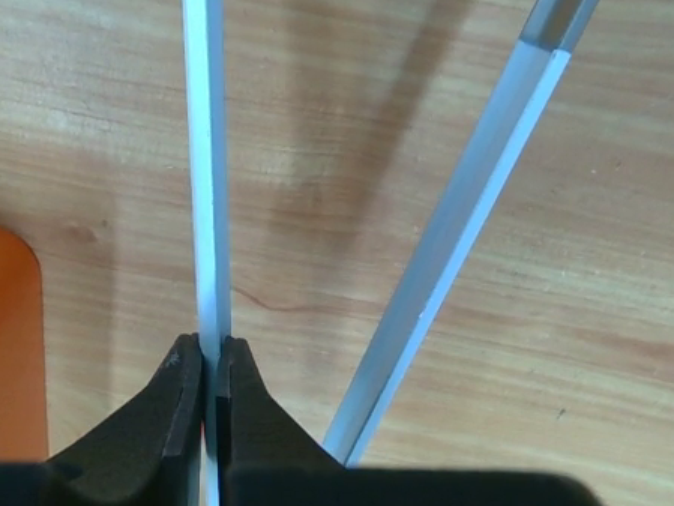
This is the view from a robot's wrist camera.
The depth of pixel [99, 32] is 0.15 m.
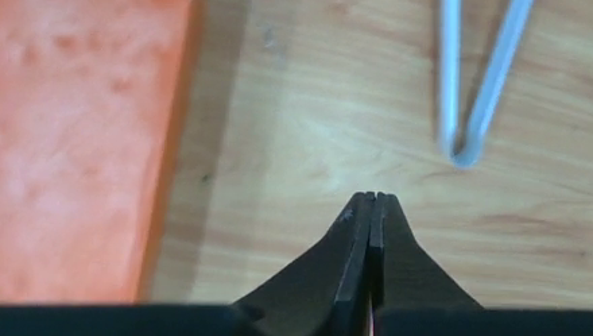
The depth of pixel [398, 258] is 0.10 m.
